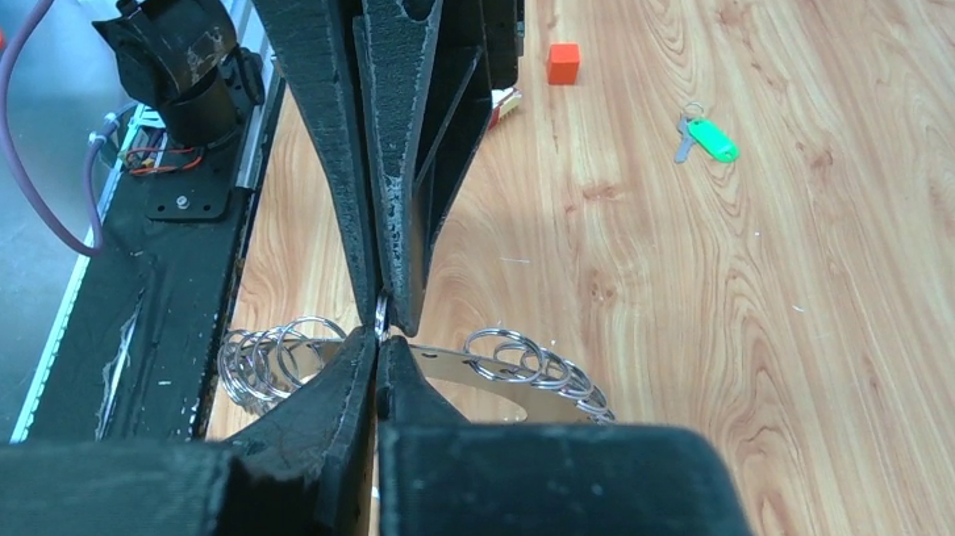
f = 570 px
[request] If the arm picks up the green key at (712, 138) and sets it down on the orange cube at (563, 63), is its sideways motion in the image leftward?
[reply] yes
[request] Turn this picture upside down. Is the green key at (712, 138) then on the left or right of the orange cube at (563, 63)?
[reply] left
